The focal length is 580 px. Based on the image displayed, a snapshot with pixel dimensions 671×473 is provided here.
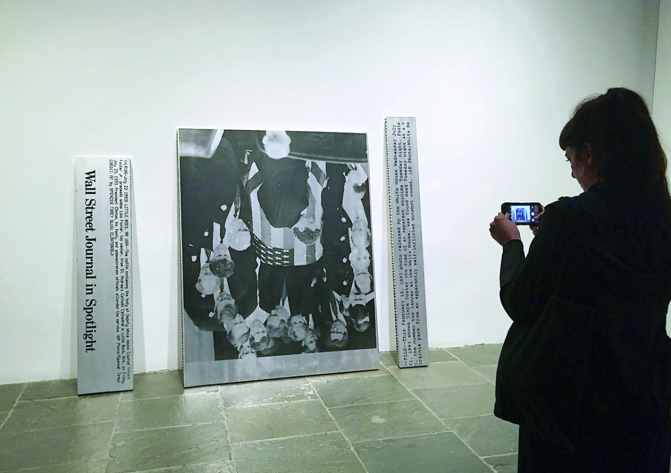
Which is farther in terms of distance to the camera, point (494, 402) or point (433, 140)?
point (433, 140)

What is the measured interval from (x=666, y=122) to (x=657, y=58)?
0.52 m

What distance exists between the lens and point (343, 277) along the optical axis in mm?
3893

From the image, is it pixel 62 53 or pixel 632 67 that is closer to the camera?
pixel 62 53

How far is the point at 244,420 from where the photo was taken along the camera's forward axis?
9.97 ft

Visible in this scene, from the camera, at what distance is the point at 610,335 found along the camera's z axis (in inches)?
59.1

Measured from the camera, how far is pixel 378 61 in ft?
13.2

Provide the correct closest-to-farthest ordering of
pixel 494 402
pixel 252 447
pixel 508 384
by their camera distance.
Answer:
1. pixel 508 384
2. pixel 252 447
3. pixel 494 402

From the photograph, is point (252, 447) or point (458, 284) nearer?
point (252, 447)

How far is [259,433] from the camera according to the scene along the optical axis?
2867mm

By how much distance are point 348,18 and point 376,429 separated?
105 inches

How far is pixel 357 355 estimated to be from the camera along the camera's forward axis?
12.6 ft

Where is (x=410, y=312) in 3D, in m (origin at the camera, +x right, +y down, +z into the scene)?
(0.52, 0.53, 4.02)

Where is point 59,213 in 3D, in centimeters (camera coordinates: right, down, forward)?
(-171, -14, 357)

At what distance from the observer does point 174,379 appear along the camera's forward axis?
143 inches

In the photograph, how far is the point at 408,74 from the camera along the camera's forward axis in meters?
4.10

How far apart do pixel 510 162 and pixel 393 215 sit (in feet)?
3.48

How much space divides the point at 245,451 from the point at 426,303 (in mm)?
1906

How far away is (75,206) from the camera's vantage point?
355cm

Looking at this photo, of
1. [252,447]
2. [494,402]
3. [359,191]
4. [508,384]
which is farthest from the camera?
[359,191]

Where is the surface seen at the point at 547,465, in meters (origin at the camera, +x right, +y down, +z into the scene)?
(0.60, 0.65, 1.63)

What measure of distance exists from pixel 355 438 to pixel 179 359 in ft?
4.91

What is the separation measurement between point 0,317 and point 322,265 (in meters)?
2.01
